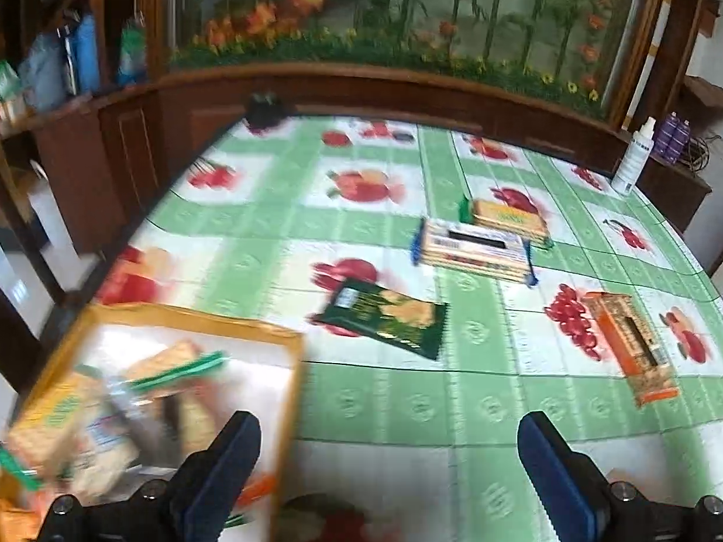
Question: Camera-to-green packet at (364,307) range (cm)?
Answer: 27.2 cm

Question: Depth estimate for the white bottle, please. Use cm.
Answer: 46.8 cm

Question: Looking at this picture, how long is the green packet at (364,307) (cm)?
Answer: 8.9 cm

